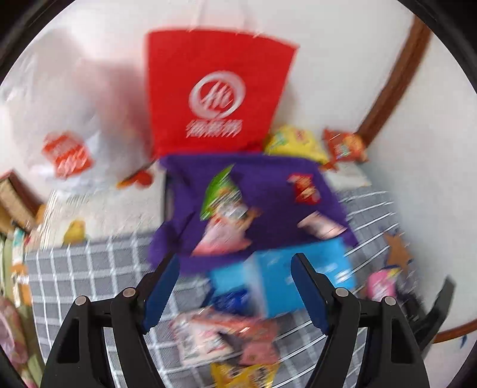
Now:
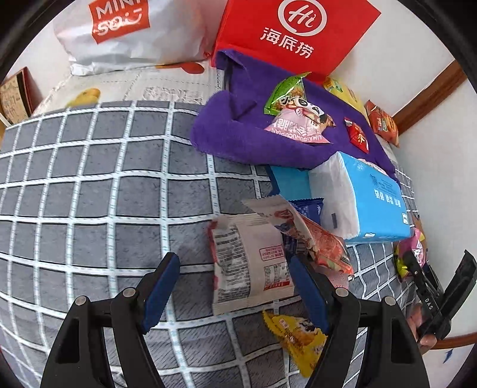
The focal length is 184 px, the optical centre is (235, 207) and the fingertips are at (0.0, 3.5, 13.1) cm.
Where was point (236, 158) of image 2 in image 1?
[183, 273]
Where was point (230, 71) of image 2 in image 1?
[169, 183]
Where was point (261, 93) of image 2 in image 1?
[198, 194]
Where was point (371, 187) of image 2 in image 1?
[282, 277]
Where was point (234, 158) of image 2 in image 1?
[180, 275]
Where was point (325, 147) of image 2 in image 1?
[245, 249]
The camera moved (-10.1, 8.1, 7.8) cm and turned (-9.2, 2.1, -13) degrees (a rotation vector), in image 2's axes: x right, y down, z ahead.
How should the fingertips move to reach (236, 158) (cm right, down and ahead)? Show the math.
Match in image 1: (183, 273)
Lens distortion: too large to triangulate
Depth by eye: about 16.7 cm
Right of the camera = (x - centre x) * depth / focal length = (236 - 235) * 16.7 / 184 = 0.1 cm
Down from the camera = (y - centre y) * depth / focal length = (158 - 207) * 16.7 / 184 = -4.4 cm
From the fingertips = (right, down, depth) - fingertips = (0.1, -4.4, 16.7) - (0.0, 3.5, 13.1) = (0.1, -7.9, 3.6) cm
Between the fingers? no
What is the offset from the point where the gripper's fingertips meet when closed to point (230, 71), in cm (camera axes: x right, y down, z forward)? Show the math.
Match in image 1: (169, 183)
Lens distortion: too large to triangulate
Depth by eye: about 22.0 cm
Right of the camera: about -0.7 cm
Down from the camera: about -20.3 cm
From the fingertips = (right, down, depth) - fingertips = (-0.7, -20.3, 22.0) - (0.0, 3.5, 13.1) = (-0.7, -23.8, 8.9) cm
Between the fingers? no
